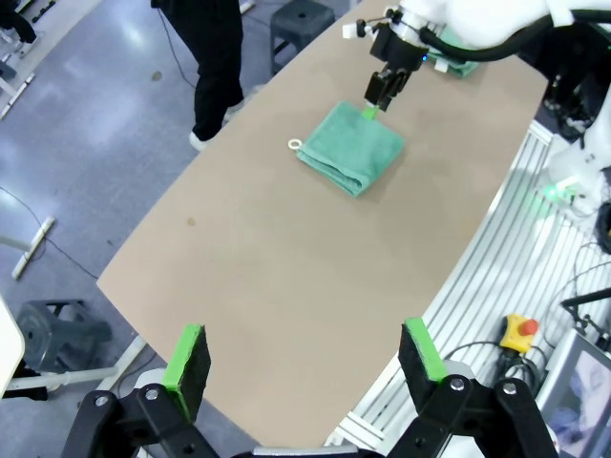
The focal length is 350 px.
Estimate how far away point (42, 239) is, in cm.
171.5
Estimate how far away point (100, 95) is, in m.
1.97
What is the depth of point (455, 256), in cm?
66.4
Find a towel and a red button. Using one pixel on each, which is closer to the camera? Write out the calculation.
Towel: at (350, 148), depth ≈ 74.0 cm
Red button: at (529, 328), depth ≈ 64.6 cm
Depths: 64.6 < 74.0
Answer: red button
